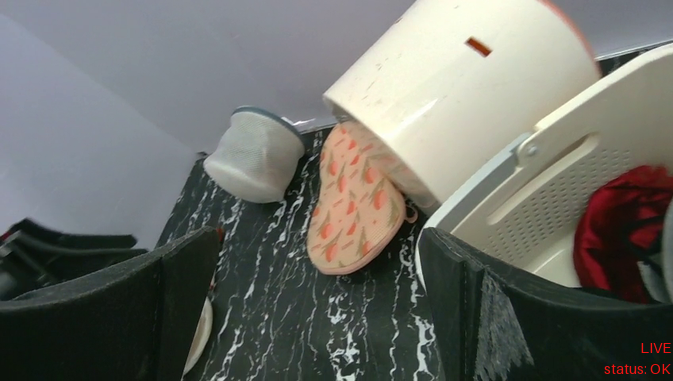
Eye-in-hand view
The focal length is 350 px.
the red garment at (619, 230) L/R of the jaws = Right.
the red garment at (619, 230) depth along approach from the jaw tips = 93 millimetres.
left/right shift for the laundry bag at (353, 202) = Right: 38 millimetres.
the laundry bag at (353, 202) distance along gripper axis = 242 millimetres.
